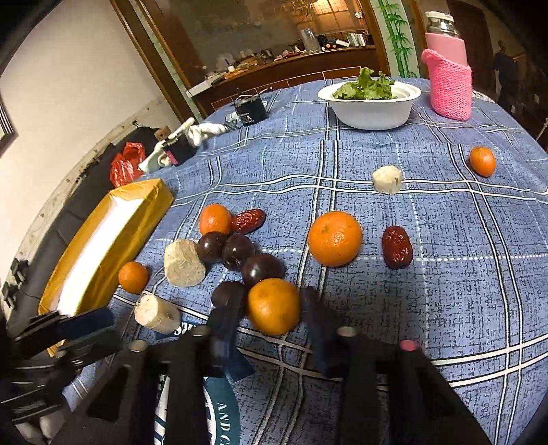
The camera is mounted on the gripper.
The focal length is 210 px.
Depth estimate for the wrinkled red date at (397, 246), please. In mm, please. Leave out the unit.
116
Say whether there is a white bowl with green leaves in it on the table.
Yes, a white bowl holding green leaves is on the table.
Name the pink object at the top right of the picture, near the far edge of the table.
A pink bottle in a knitted cover
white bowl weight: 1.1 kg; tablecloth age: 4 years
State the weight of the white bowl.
The white bowl weighs 1.1 kg.
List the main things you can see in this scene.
I can see orange fruits, wrinkled reddish-brown fruits, dark round fruits, pale cylindrical pieces, a white bowl of green leaves, a pink bottle, a yellow-edged box, a blue patterned tablecloth and black robot grippers.
the depth at point (113, 238)? In mm, please. Leave out the unit.
308
Estimate the real-world distance between the tangerine at (274, 305) and the wrinkled red date at (397, 246). In mm, please. Leave out the unit.
84
Camera distance of the tangerine at (274, 305)? In mm, please. Leave out the unit.
108
